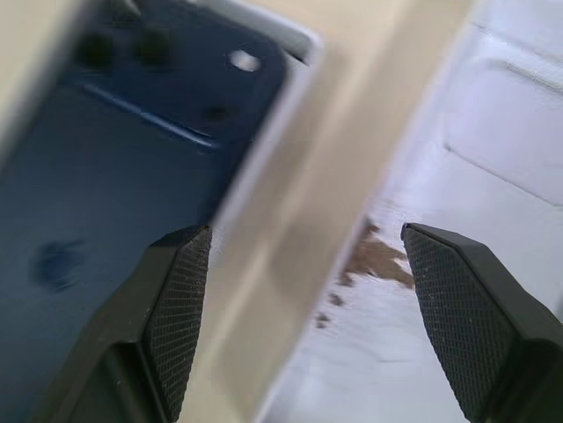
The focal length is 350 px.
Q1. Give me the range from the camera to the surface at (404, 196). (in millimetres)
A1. About 137 millimetres

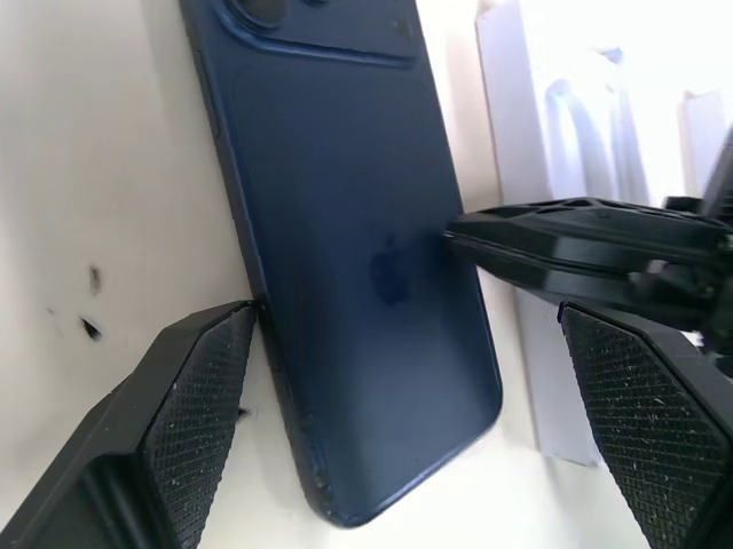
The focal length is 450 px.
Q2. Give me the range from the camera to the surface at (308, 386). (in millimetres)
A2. About 97 millimetres

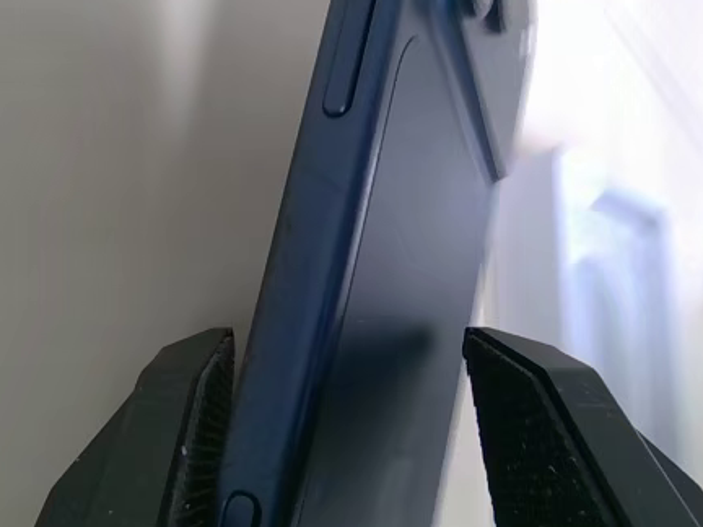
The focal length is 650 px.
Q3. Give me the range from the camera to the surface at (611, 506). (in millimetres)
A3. About 62 millimetres

